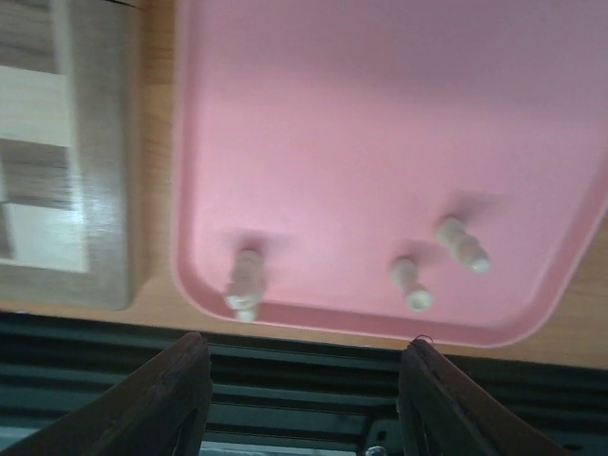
Q: how far behind point 520,94, depth-wise, is point 480,295?
A: about 0.05 m
Q: Measure point 480,295 to point 397,113, straight line.
A: about 0.12 m
Q: Compute the depth of point 337,166 in camera coordinates.
A: about 0.19 m
